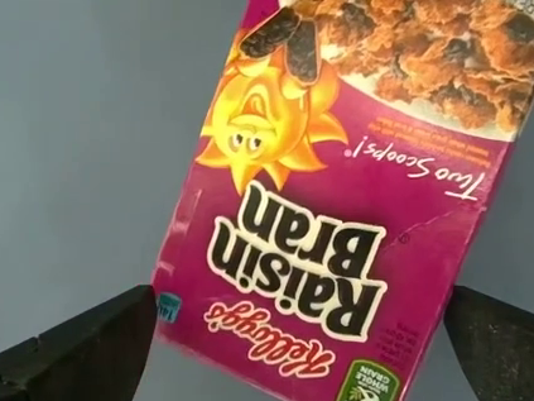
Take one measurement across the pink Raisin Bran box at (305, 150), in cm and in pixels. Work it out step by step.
Actual size: about 7.5 cm
Opposite edges: (209, 110), (478, 224)
Size in pixels = sqrt((478 - 209)^2 + (224 - 110)^2) = 292 px
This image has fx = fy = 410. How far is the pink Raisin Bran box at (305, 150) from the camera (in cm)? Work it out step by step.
Distance = focal length * actual size / size in pixels = 410 * 7.5 / 292 = 10.5 cm
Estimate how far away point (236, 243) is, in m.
0.112
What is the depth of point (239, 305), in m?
0.112
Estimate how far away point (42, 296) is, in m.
0.174
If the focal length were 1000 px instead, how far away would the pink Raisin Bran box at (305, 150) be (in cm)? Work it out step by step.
Distance = focal length * actual size / size in pixels = 1000 * 7.5 / 292 = 25.7 cm
